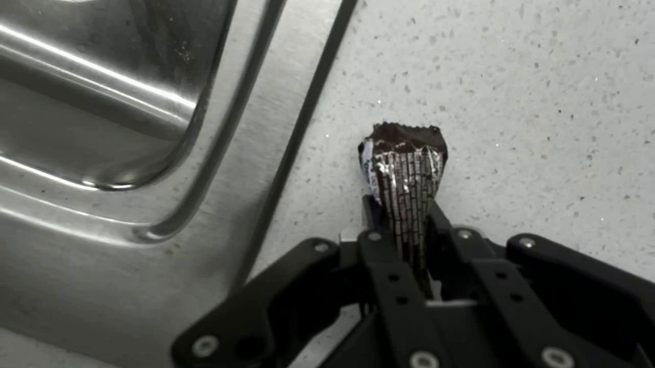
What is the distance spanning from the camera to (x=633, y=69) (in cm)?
16.7

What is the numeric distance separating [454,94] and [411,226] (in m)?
0.067

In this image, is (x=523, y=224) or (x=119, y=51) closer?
(x=523, y=224)

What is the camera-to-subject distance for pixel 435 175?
149 millimetres

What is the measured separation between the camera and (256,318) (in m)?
0.089

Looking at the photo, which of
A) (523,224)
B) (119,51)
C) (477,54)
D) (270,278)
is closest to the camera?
(270,278)

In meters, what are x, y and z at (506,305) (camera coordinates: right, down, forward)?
(0.040, 0.028, 0.085)

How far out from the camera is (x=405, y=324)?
3.10 inches

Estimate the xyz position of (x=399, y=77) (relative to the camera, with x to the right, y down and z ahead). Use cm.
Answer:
(3.1, -4.7, 17.1)

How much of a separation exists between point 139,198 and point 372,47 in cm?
14.0

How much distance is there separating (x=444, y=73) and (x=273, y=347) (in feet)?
0.455

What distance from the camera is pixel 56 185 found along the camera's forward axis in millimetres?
196

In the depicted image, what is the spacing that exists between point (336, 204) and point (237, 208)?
5.0 cm

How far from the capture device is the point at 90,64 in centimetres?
27.9

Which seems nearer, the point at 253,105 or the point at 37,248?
the point at 253,105

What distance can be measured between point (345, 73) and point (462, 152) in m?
0.067

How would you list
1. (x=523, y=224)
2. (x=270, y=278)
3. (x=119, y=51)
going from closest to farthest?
1. (x=270, y=278)
2. (x=523, y=224)
3. (x=119, y=51)

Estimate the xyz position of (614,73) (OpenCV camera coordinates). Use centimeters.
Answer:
(12.7, -4.8, 16.8)

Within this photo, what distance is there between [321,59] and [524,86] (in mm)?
94

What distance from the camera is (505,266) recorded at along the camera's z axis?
0.101 metres

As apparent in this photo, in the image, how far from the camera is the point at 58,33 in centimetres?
28.4

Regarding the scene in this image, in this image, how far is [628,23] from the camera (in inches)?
6.39

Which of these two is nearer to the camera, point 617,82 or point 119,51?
point 617,82
